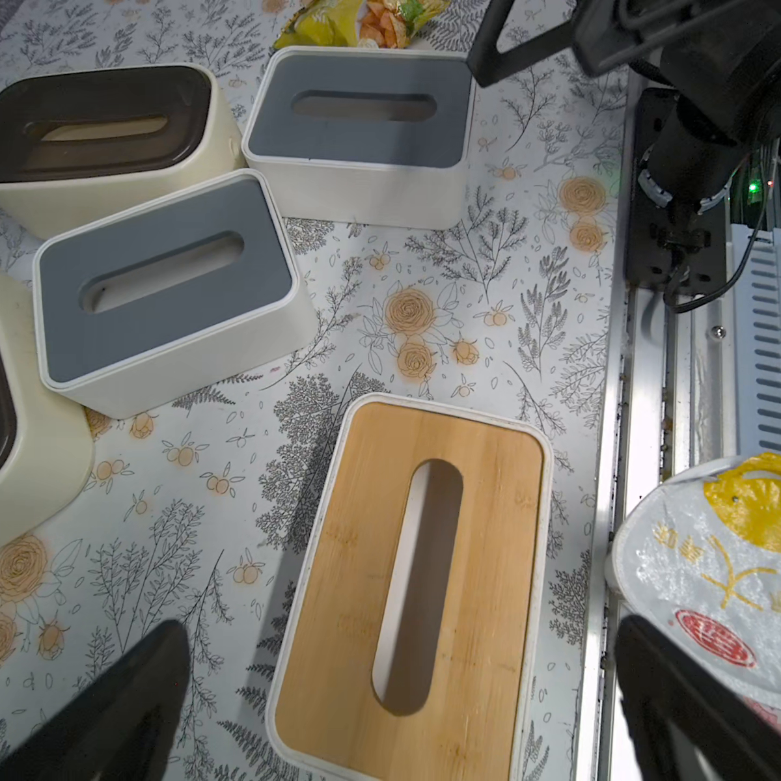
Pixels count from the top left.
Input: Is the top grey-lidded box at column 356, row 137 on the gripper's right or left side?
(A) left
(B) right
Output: (A)
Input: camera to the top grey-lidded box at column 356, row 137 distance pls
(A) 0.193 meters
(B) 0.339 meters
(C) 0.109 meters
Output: (B)
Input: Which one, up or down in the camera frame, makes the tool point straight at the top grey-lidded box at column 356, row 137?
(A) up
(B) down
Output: (A)
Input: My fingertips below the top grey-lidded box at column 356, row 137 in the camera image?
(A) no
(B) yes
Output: (B)
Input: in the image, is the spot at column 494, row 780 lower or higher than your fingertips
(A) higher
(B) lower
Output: (B)
